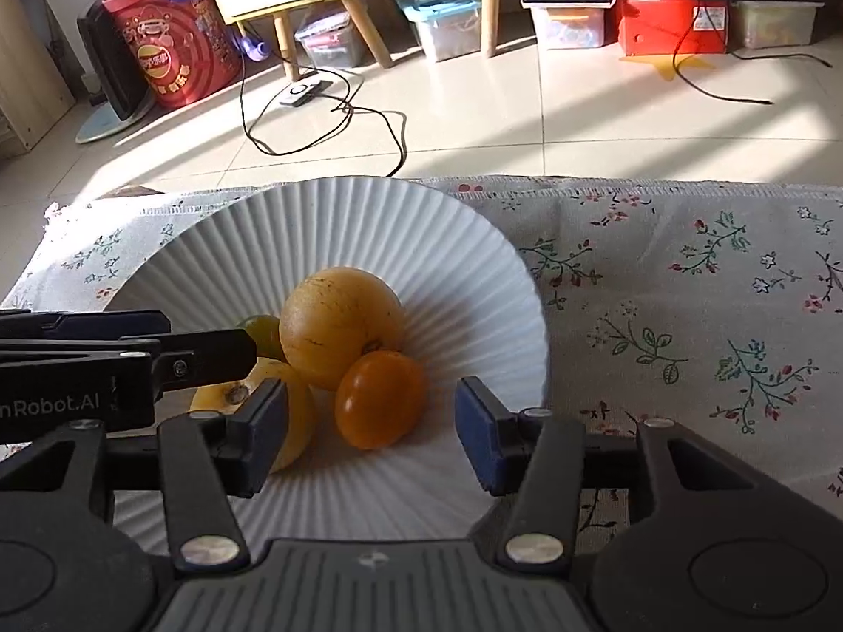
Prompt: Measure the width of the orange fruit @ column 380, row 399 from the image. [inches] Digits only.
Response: 1.3

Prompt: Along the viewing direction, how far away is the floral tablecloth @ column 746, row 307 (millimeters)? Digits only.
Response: 202

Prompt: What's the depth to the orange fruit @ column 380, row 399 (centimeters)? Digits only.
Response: 18.6

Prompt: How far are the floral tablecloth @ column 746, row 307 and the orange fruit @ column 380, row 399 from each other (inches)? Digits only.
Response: 6.5

